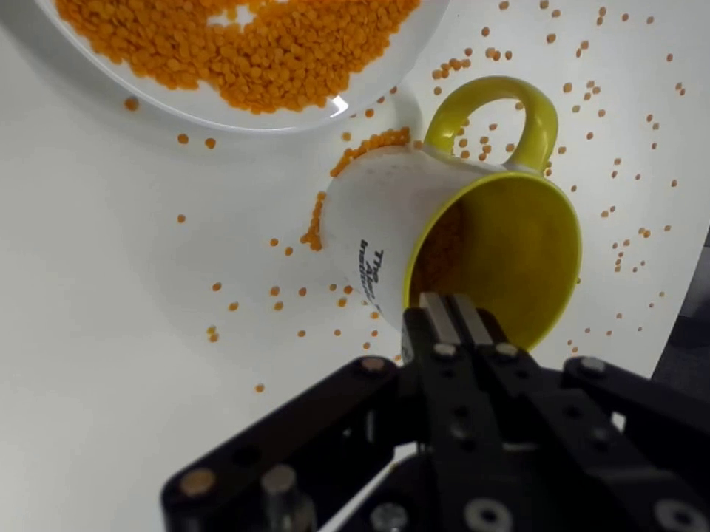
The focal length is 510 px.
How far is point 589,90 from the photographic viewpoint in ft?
1.00

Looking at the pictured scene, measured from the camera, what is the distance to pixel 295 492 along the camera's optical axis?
8.6cm

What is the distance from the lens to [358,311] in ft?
0.94

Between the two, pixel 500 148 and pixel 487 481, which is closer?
pixel 487 481

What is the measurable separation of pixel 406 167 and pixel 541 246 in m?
0.07

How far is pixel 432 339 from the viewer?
133mm

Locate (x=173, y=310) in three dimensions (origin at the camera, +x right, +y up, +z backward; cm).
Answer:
(-8.8, -2.2, -24.3)

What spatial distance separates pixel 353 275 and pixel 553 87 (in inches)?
6.75

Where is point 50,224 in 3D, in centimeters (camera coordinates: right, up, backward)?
(-12.7, 1.7, -20.9)

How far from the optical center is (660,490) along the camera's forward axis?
75 mm

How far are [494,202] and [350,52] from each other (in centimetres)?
9.4

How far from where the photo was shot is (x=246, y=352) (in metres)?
0.27

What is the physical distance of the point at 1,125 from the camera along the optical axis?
0.19 m

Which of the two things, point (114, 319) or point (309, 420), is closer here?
point (309, 420)

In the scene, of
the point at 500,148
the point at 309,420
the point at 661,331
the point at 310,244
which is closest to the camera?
the point at 309,420

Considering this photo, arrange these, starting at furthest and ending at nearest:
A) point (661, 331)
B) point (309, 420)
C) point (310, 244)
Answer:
1. point (661, 331)
2. point (310, 244)
3. point (309, 420)

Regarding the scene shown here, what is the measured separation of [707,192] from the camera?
38.1cm

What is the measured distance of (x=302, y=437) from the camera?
95mm

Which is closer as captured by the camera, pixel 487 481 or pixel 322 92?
pixel 487 481

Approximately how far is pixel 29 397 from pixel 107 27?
6.45 inches

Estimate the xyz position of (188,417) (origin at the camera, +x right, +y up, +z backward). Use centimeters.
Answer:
(-8.7, -7.9, -26.4)

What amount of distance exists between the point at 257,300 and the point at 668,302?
1.086 feet

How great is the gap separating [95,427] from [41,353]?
0.155ft
